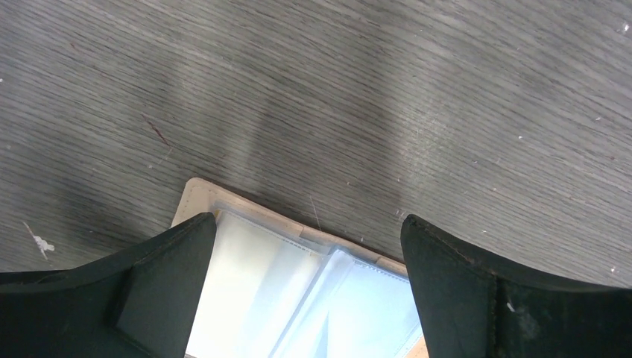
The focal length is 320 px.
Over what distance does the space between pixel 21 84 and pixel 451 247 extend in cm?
18.0

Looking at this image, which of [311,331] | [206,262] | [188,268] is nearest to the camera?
[188,268]

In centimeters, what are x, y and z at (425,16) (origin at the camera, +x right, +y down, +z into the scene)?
(4.4, -6.4, 12.3)

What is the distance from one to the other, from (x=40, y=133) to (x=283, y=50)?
0.379 ft

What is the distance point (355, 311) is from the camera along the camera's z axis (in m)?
0.174

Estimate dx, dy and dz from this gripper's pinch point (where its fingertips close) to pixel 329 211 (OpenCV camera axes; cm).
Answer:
(1.2, -0.4, 0.8)

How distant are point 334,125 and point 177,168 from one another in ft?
0.247

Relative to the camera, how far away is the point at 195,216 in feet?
0.452

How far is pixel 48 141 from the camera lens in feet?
0.473

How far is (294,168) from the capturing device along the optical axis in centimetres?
14.9

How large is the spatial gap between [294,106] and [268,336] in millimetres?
131

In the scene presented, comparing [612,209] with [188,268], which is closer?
[188,268]

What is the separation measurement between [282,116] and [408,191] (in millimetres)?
68

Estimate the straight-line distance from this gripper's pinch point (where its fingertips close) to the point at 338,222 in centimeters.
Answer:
1.9

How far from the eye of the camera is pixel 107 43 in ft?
0.420

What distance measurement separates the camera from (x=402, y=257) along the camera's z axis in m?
0.168

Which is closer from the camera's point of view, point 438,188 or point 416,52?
point 416,52

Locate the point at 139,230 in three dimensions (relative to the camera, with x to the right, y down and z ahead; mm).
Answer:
(-88, 24, 163)

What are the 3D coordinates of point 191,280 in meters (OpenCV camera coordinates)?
(-0.046, 0.036, 0.121)

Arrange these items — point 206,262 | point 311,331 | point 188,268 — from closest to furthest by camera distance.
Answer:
point 188,268
point 206,262
point 311,331

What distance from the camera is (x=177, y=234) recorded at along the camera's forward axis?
0.373ft

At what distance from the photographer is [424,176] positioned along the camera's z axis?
15.0 centimetres

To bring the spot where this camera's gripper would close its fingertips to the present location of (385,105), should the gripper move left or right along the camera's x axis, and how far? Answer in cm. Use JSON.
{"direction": "right", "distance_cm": 3.4}

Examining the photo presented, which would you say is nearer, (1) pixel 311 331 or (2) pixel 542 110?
(2) pixel 542 110

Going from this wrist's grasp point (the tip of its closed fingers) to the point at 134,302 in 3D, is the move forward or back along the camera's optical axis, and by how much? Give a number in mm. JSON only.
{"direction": "back", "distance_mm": 67}

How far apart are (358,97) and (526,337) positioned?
10.1cm

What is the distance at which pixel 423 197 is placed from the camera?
154mm
